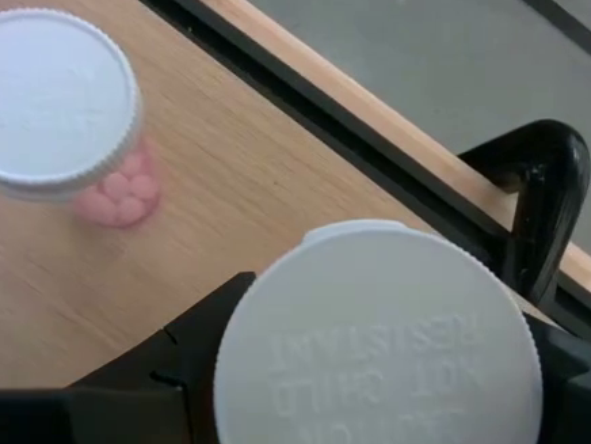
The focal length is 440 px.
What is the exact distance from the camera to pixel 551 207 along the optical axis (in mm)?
159

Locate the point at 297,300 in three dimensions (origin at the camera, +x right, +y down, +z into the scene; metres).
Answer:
(0.000, 0.011, 0.061)

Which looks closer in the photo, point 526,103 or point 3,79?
point 3,79

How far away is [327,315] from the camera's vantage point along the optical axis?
6.1 centimetres

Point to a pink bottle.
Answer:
[39, 112]

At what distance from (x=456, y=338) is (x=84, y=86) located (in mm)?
63

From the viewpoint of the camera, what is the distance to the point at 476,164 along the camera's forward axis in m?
0.21

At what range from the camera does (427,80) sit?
118.0cm

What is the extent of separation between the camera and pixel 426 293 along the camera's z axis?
62 millimetres

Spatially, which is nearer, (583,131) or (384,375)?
(384,375)

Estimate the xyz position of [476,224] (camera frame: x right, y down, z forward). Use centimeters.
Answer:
(7.1, 0.1, 17.0)

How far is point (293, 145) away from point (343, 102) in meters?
0.05

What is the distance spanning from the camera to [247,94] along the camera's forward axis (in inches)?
5.12

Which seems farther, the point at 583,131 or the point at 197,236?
the point at 583,131

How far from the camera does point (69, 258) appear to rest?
11.5 centimetres

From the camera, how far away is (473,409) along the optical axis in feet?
0.20

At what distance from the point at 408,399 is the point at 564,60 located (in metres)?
1.52

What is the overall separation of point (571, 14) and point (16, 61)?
1634 millimetres
